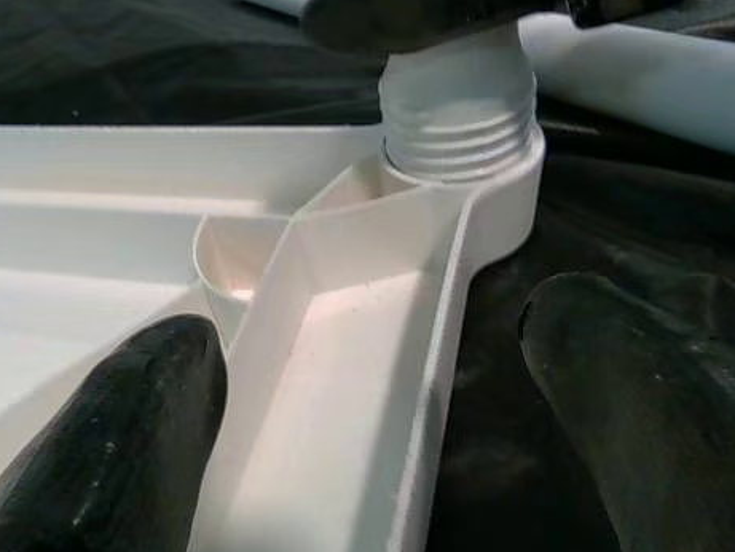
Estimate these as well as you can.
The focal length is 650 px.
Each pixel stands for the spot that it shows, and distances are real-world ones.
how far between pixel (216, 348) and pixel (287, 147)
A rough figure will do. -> I'd say 13cm.
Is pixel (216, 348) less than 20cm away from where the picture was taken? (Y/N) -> Y.
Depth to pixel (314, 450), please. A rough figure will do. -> 18cm.
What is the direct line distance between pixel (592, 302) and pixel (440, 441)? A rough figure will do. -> Roughly 8cm.
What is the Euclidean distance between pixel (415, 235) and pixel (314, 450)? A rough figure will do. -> About 7cm, straight-line.
